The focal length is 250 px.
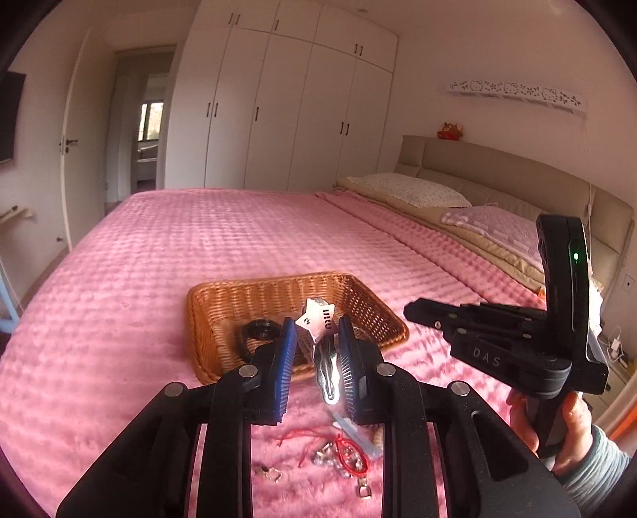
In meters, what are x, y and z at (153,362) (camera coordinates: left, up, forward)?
(0.220, -0.131, 0.252)

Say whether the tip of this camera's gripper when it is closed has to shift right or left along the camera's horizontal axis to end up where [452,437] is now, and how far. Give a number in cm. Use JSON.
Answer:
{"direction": "right", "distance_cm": 3.9}

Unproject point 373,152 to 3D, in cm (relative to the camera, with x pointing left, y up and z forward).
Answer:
(-58.0, 117.2, 236.3)

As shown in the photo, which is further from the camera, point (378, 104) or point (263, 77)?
point (378, 104)

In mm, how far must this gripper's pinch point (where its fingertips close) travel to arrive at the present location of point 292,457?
177

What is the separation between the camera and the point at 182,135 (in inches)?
61.41

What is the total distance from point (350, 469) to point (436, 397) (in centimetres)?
20.4

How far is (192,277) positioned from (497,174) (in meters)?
1.638

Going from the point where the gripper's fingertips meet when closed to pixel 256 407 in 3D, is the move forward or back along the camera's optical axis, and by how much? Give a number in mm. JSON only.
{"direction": "back", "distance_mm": 64}

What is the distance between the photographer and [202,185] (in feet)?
6.037

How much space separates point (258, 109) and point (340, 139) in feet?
2.775

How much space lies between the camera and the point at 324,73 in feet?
5.783

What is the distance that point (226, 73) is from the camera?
4.753 feet

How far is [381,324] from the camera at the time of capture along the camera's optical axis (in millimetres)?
370

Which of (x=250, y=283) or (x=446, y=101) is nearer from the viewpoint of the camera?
(x=250, y=283)

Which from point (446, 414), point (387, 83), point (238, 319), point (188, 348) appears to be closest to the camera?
point (446, 414)

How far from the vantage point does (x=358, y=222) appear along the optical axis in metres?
1.085

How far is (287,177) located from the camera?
2142 millimetres

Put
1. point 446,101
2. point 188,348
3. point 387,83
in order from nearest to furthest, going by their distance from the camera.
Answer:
point 188,348, point 446,101, point 387,83

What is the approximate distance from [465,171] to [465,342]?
1679mm

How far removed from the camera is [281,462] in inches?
7.28

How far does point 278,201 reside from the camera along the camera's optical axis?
1.186 metres

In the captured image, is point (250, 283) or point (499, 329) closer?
point (499, 329)

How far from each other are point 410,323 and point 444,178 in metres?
1.473

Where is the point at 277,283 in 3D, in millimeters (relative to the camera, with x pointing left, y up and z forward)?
(67, -32, 398)

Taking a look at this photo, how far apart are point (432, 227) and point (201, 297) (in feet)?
3.266

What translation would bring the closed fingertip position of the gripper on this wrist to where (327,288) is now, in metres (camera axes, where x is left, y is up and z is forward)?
(-0.018, -0.011, 0.316)
